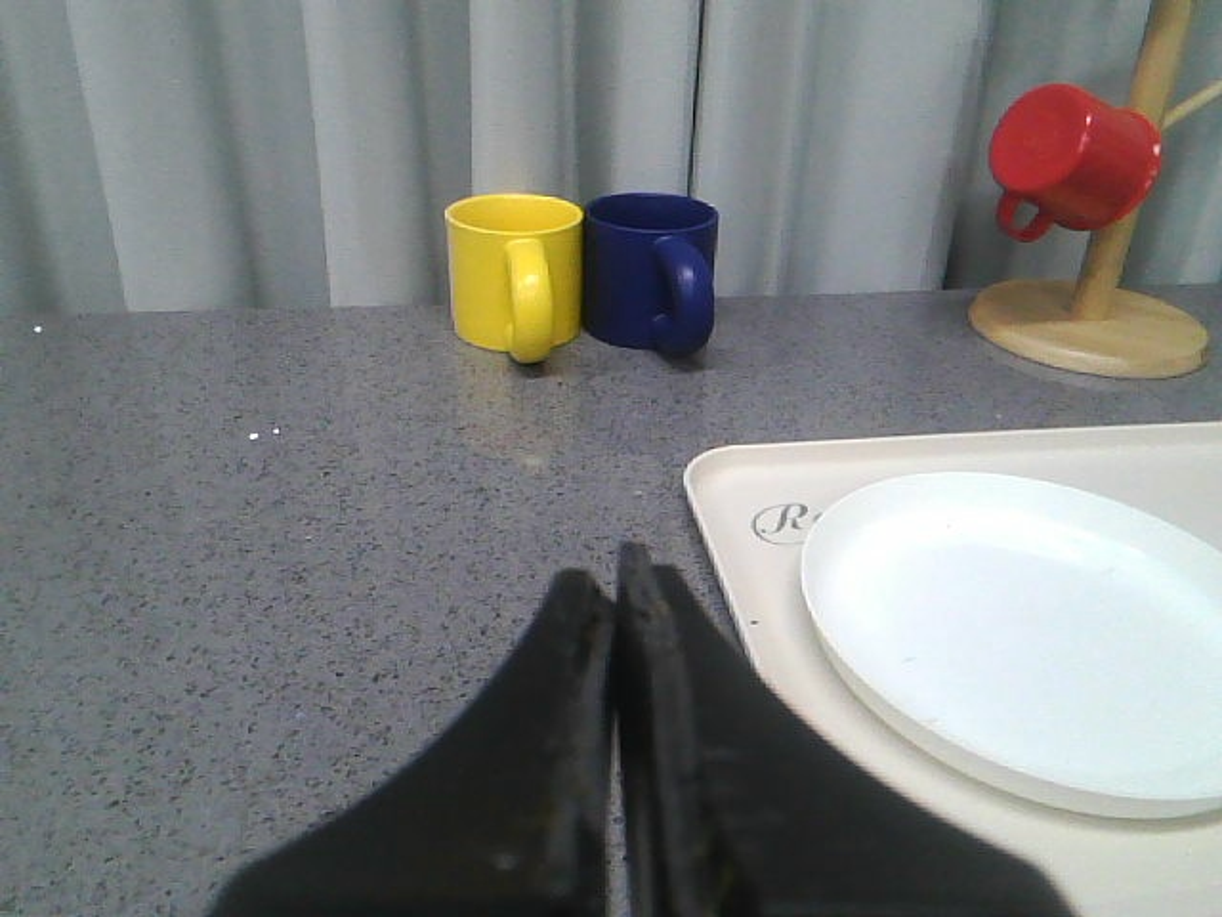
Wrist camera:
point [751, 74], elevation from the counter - 15.9cm
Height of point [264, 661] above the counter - 0.0cm
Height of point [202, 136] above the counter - 11.7cm
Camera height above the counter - 25.3cm
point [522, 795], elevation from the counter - 19.6cm
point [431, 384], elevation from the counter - 0.0cm
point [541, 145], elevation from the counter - 11.2cm
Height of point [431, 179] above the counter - 8.5cm
